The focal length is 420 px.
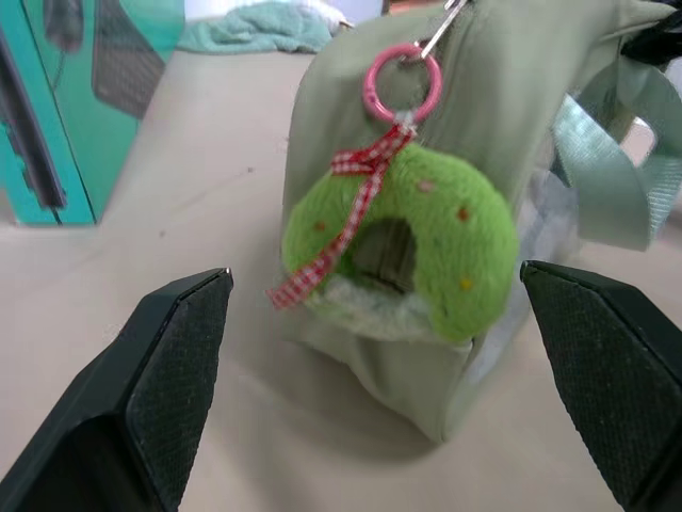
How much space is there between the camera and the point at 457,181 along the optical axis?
0.107 meters

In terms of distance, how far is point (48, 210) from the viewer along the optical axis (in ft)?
0.845

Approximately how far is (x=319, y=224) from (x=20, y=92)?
0.648 feet

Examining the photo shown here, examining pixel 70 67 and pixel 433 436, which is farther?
pixel 70 67

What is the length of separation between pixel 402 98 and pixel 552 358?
8.0 centimetres

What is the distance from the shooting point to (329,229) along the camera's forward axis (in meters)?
0.122

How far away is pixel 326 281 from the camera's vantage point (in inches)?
5.02

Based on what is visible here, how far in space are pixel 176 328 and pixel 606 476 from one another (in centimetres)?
7.7

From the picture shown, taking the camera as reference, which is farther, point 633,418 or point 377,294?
point 377,294

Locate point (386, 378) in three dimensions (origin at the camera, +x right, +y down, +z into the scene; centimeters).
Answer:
(1.7, 4.7, 16.1)

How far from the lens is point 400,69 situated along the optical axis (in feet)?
0.397

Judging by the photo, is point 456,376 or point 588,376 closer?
point 588,376

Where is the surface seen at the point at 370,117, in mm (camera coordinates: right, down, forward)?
(8, -41, 124)

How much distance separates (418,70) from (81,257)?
22.3cm

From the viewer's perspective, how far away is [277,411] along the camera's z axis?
0.187 metres

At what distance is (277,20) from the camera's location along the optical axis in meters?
0.617

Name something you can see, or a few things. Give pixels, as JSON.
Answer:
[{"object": "keychain", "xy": [410, 240]}]

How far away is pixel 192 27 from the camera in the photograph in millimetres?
581
